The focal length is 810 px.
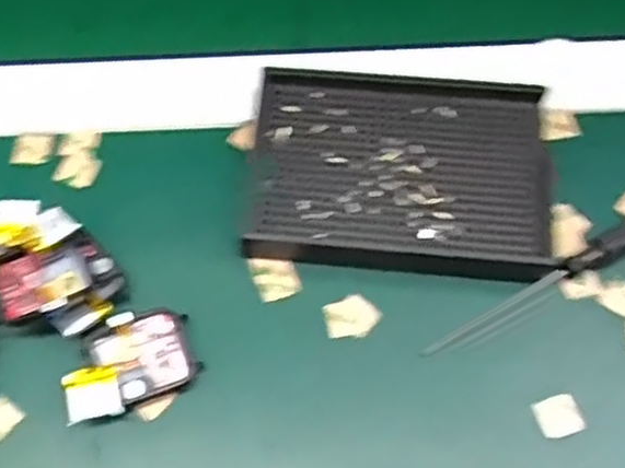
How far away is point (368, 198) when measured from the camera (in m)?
0.37

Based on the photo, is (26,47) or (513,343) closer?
(513,343)

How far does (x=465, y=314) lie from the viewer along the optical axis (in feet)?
1.21

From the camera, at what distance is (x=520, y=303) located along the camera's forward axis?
1.203ft

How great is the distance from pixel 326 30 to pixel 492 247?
40.46 inches

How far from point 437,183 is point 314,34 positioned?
3.307ft

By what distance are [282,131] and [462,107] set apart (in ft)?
0.28

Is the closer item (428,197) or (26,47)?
(428,197)

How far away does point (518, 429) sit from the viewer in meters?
0.35

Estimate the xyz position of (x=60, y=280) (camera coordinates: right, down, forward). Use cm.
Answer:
(-11.1, 2.1, 34.9)

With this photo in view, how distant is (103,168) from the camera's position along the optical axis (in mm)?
388

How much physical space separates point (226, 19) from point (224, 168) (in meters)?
1.09

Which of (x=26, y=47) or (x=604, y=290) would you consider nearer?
(x=604, y=290)

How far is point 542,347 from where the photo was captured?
362 millimetres

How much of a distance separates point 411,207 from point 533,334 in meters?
0.08

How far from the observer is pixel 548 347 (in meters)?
0.36

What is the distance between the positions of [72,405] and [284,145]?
0.494 ft

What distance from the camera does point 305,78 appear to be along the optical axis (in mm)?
389

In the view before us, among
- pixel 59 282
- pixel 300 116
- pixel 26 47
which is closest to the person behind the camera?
pixel 59 282

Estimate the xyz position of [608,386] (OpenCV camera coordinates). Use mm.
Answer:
(125, 65, 357)

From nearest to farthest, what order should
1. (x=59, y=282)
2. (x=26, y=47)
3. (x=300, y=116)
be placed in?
(x=59, y=282), (x=300, y=116), (x=26, y=47)

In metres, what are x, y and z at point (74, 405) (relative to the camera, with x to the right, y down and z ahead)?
(-0.098, 0.071, 0.327)

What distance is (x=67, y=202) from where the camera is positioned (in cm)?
38.2
